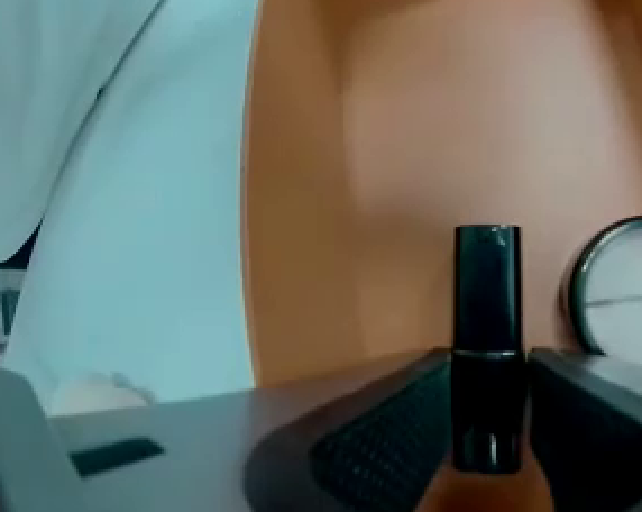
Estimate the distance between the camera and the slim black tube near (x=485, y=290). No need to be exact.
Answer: 100 mm
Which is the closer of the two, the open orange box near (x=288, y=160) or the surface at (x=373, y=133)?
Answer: The open orange box near (x=288, y=160)
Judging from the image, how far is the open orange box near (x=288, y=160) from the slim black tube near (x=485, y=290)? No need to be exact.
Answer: 74 mm
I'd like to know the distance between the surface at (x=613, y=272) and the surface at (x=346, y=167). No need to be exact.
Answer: 103 mm
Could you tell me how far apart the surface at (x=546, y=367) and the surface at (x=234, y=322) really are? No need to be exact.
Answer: 131 mm
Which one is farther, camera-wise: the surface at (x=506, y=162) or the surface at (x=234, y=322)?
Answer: The surface at (x=234, y=322)
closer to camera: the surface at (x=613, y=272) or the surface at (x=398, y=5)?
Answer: The surface at (x=613, y=272)
